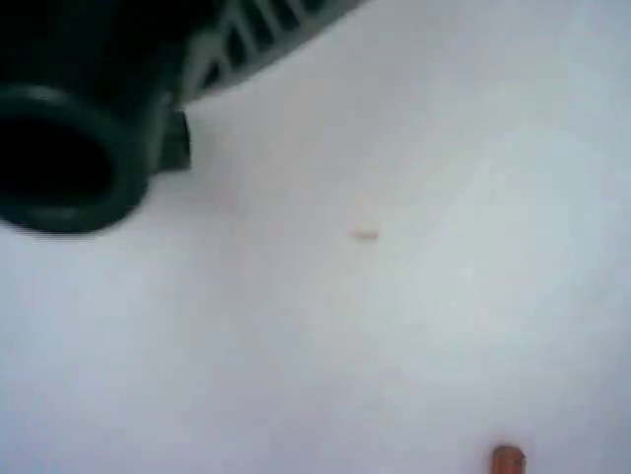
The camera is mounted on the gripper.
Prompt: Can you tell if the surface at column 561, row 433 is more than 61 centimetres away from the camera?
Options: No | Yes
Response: No

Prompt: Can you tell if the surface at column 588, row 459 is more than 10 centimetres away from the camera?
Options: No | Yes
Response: Yes

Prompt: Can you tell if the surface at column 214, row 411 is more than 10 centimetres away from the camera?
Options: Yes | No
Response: Yes

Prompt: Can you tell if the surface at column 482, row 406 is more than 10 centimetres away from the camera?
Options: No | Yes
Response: Yes

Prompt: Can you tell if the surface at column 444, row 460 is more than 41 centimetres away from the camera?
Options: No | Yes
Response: No

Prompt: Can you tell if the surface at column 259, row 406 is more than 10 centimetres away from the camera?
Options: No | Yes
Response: Yes

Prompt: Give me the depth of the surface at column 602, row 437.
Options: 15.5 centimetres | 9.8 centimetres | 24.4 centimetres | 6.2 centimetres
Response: 24.4 centimetres

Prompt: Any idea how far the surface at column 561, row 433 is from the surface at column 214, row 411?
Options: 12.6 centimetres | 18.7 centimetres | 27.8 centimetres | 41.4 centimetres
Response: 18.7 centimetres

